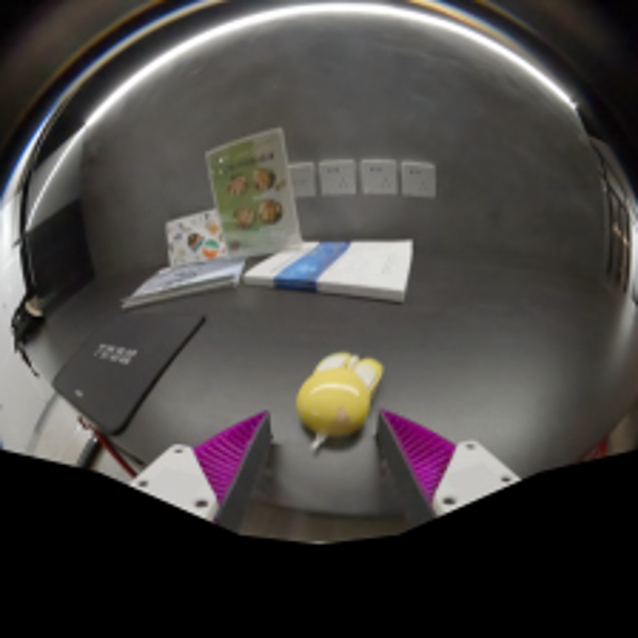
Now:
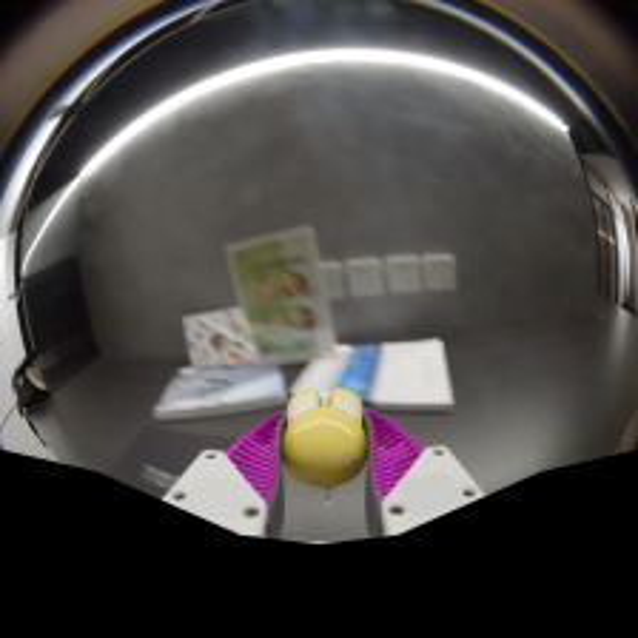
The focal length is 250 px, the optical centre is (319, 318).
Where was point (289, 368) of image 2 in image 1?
[252, 259]
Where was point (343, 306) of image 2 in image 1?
[312, 203]
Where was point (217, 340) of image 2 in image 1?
[194, 240]
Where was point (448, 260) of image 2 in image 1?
[427, 167]
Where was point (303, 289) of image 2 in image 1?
[272, 184]
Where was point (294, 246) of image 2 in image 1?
[265, 145]
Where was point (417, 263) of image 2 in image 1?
[392, 166]
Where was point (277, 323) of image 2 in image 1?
[246, 217]
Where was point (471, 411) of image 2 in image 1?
[430, 307]
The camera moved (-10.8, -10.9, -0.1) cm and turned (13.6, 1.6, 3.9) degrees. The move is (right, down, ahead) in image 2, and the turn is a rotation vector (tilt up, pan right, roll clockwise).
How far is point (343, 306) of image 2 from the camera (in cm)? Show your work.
Same point in image 1: (312, 203)
Lens distortion: too large to triangulate
Depth by eye ≈ 65.4 cm
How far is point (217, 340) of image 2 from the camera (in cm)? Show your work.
Same point in image 1: (194, 240)
Lens distortion: too large to triangulate
Depth by eye ≈ 66.9 cm
